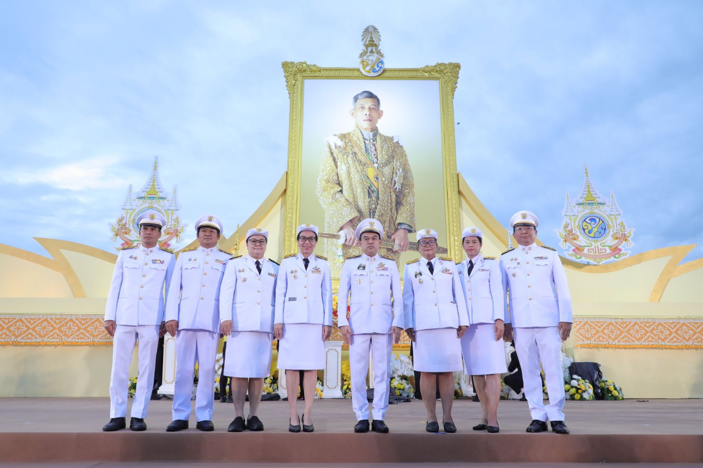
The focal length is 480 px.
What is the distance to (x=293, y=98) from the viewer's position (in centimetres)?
946

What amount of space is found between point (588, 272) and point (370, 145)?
4.66 meters

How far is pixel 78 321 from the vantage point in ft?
23.6

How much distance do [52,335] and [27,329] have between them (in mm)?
377

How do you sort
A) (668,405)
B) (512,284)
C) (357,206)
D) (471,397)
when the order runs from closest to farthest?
1. (512,284)
2. (668,405)
3. (471,397)
4. (357,206)

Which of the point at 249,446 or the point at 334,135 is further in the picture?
the point at 334,135

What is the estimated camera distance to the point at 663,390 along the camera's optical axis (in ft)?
24.3

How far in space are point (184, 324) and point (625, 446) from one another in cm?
300

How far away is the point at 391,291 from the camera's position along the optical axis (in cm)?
357

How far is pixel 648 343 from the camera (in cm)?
744

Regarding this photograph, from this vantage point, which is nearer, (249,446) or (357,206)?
(249,446)

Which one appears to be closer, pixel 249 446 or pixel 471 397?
pixel 249 446

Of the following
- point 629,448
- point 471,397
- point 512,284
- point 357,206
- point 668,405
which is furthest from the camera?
point 357,206

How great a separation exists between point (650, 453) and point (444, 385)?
1.29 metres

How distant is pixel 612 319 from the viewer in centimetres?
753

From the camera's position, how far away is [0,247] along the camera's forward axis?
26.2ft

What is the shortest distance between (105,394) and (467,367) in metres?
6.06

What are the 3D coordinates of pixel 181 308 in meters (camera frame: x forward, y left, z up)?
(3.47, 1.24, -0.54)

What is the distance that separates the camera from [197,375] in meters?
6.92

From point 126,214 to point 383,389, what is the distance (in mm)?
6977

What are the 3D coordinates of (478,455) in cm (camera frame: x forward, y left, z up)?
(295, -79, -137)

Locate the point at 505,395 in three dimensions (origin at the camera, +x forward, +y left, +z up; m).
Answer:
(6.95, -2.24, -2.36)

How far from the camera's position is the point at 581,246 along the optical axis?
8812mm
